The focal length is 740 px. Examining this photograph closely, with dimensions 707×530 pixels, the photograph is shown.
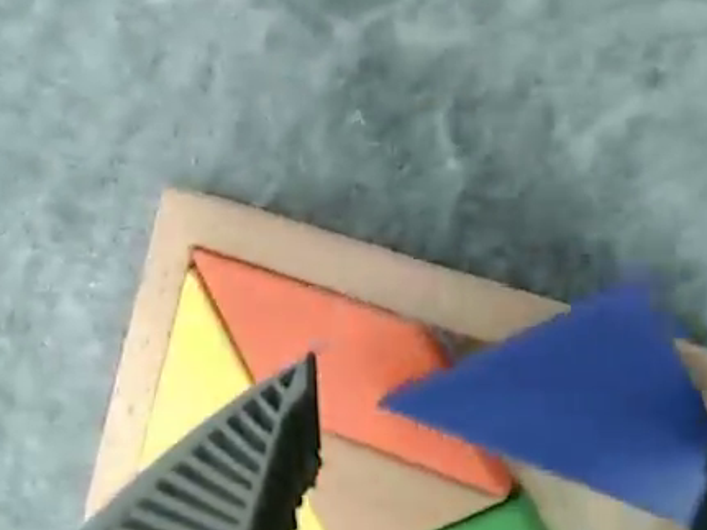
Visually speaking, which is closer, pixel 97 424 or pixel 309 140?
pixel 309 140

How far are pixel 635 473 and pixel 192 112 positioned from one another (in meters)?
0.106

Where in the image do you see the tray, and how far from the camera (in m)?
(176, 235), 0.154 m

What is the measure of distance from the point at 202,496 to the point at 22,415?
0.348ft

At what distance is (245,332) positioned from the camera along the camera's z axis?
0.151 meters

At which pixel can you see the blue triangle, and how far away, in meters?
[568, 397], 0.123 meters

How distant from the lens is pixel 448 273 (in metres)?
0.137

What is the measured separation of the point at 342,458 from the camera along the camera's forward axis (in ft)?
0.484

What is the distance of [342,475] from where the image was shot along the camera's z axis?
148 mm

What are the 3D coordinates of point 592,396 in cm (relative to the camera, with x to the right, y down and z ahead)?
(4.0, 2.2, 12.3)

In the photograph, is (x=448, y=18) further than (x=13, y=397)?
No

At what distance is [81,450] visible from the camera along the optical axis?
0.177 m

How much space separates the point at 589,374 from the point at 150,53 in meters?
0.104

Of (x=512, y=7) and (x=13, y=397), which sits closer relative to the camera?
(x=512, y=7)

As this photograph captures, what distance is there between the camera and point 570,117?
0.128 meters

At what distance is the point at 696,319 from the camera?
12.6cm

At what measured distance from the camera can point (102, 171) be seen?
0.160m

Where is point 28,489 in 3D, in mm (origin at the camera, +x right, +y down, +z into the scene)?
(-79, 55, 186)
